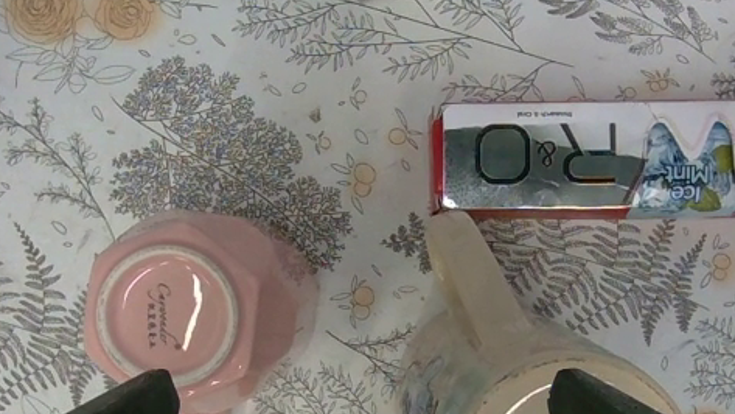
**Question:** camera fixed. does the upside-down pink mug located at 182,318 move left or right to get centred horizontally?
**Answer:** Right

**Question:** gripper right or left of the toothpaste box located at 651,157?
**Answer:** Left

**Question:** The toothpaste box located at 651,157 remains still. In the picture, must the upside-down pink mug located at 182,318 travel down or up to get to it?
**Answer:** Up

